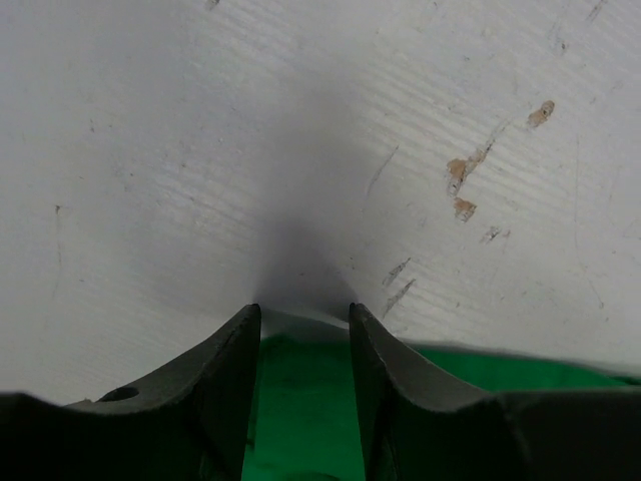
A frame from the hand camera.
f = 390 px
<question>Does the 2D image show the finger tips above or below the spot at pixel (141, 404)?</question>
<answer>above</answer>
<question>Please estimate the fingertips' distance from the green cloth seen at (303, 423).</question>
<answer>roughly 2.2 inches</answer>
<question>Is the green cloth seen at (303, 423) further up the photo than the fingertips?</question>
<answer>no</answer>
